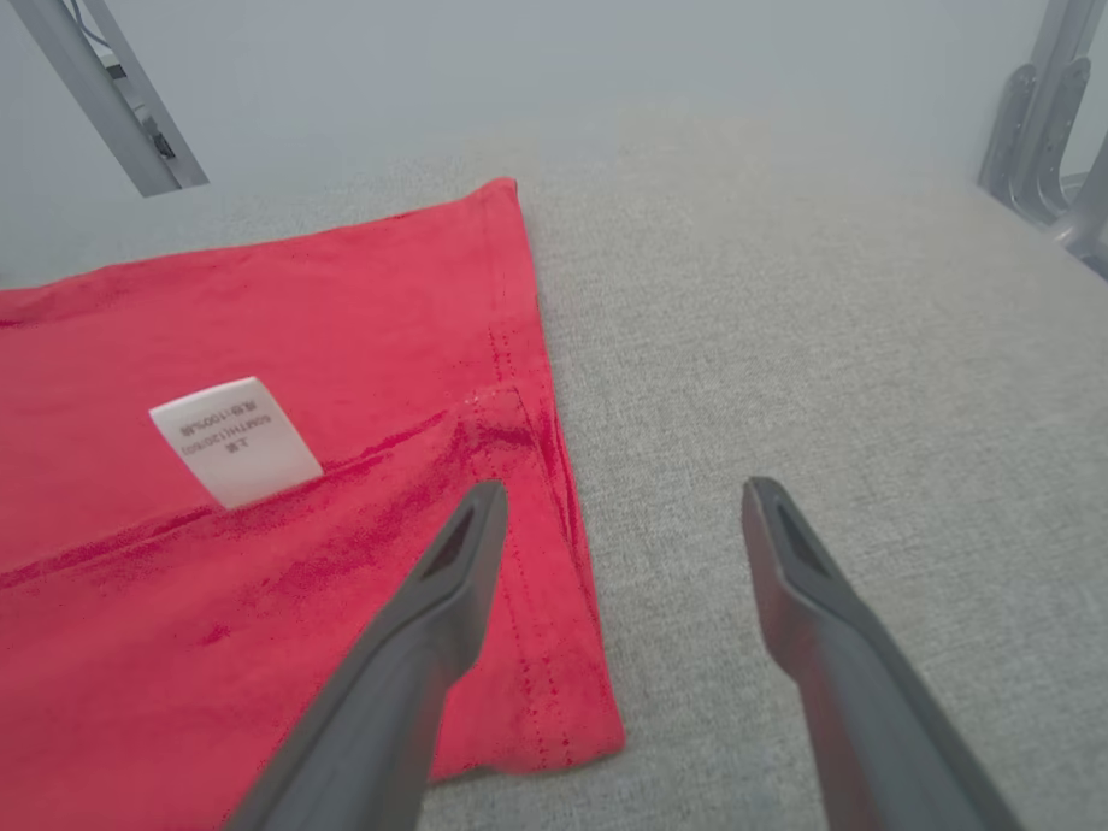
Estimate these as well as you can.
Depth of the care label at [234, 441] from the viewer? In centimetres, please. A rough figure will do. Estimated at 14 centimetres.
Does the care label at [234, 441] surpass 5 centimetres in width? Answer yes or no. no
